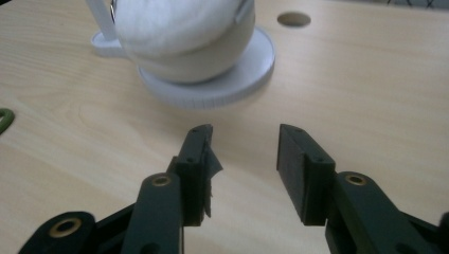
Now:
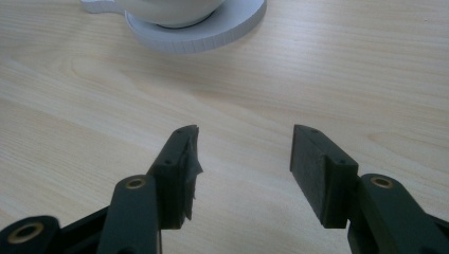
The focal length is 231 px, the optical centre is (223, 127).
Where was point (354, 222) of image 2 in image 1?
on the gripper
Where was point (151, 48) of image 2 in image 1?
[161, 100]
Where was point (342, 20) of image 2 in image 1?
[346, 85]
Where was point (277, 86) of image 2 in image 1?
hidden
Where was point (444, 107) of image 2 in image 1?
out of view
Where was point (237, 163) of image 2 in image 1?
[247, 238]
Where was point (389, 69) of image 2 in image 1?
[393, 141]
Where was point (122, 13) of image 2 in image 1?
[132, 59]
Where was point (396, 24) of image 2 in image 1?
[397, 94]
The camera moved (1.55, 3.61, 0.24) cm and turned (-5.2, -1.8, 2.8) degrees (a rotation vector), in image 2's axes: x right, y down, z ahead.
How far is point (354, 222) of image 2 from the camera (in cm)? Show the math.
In image 1: it moves with the camera, so can't triangulate
Depth ≈ 7.0 cm
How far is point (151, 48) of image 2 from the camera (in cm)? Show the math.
In image 1: (161, 100)
Lens distortion: small
Without the rotation = (161, 100) rotated by (5.2, 1.8, -2.8) degrees = (166, 82)
Parallax in y = 82 − 48 = 34 px
Pixels from centre = 82 − 127 = -45 px
Depth = (focal length × move down − pixels from centre × move ahead) ÷ parallax = (231 × 3.61 − (-45) × 0.24) ÷ 34 = (833.91 − (-10.8)) ÷ 34 = 844.71 ÷ 34 = 24.8 cm
